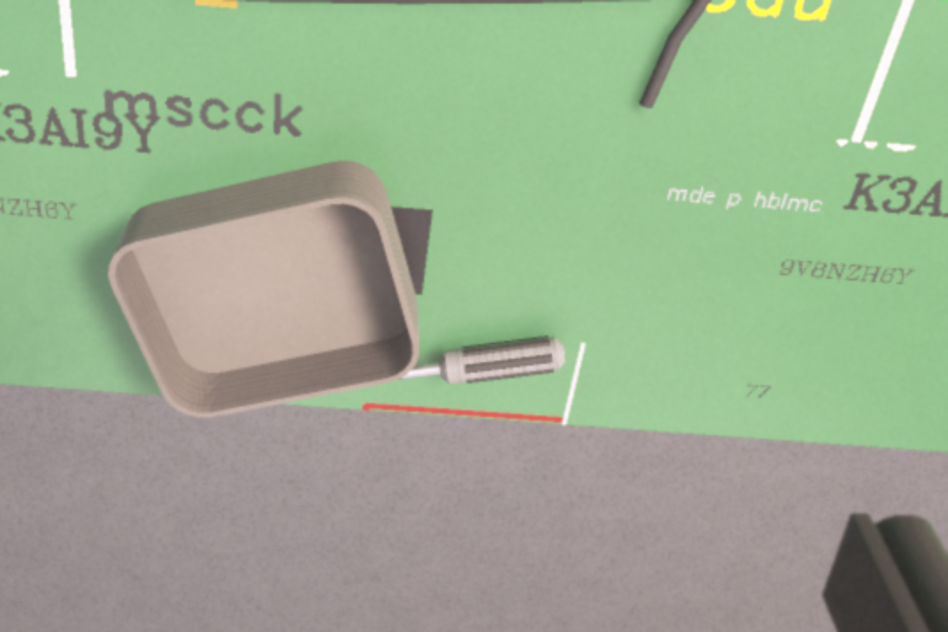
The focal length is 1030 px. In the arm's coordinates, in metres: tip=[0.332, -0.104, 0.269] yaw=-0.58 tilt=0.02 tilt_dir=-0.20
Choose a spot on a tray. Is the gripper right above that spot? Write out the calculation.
Tray: at (268, 290)
Spot straight below the gripper: above the picture
Error right in the picture ≈ -0.051 m
Error up in the picture ≈ -0.126 m
Picture right, in the arm's axes = (cos(yaw), sin(yaw)) = (cos(-0.58), sin(-0.58)) = (0.836, -0.548)
Picture up, in the arm's axes = (-sin(yaw), cos(yaw)) = (0.548, 0.836)
Move = error right × picture right + error up × picture up = -0.051 × (0.836, -0.548) + (-0.126) × (0.548, 0.836) = (-0.112, -0.077) m
New position = tip + move = (0.332, -0.104) + (-0.112, -0.077) = (0.220, -0.181) m
Distance to move = √((-0.112)² + (-0.077)²) = 0.136 m
Lined up (within 0.02 m)? 0.136 ≥ 0.02, so no
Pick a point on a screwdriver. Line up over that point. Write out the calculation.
Screwdriver: at (496, 361)
Spot straight below the gripper: above the picture
Error right in the picture ≈ 0.039 m
Error up in the picture ≈ -0.153 m
Picture right, in the arm's axes = (cos(yaw), sin(yaw)) = (cos(-0.58), sin(-0.58)) = (0.836, -0.548)
Picture up, in the arm's axes = (-sin(yaw), cos(yaw)) = (0.548, 0.836)
Move = error right × picture right + error up × picture up = 0.039 × (0.836, -0.548) + (-0.153) × (0.548, 0.836) = (-0.051, -0.149) m
New position = tip + move = (0.332, -0.104) + (-0.051, -0.149) = (0.281, -0.253) m
Distance to move = √((-0.051)² + (-0.149)²) = 0.157 m
Lined up already (within 0.02 m)? 0.157 ≥ 0.02, so no
